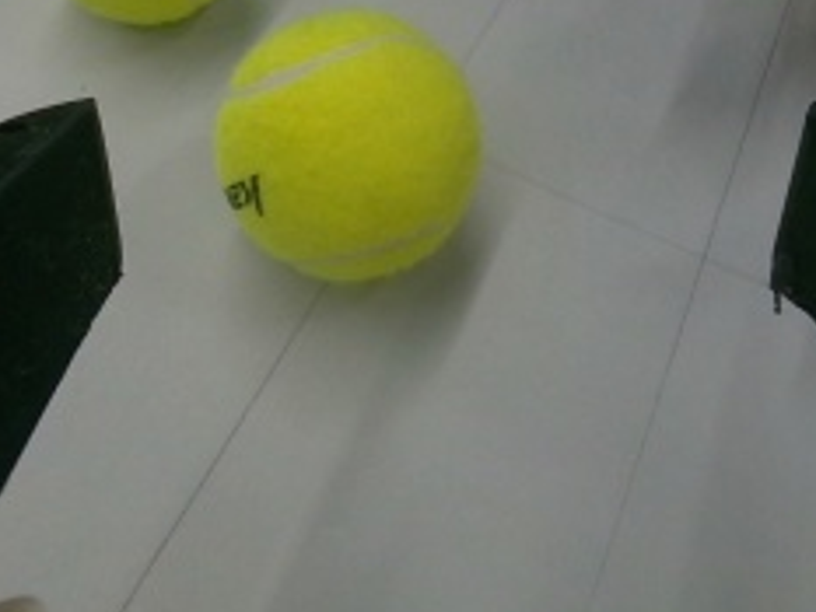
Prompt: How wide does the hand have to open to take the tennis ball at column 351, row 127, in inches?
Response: 2.4

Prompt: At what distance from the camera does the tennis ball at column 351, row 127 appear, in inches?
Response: 6.4

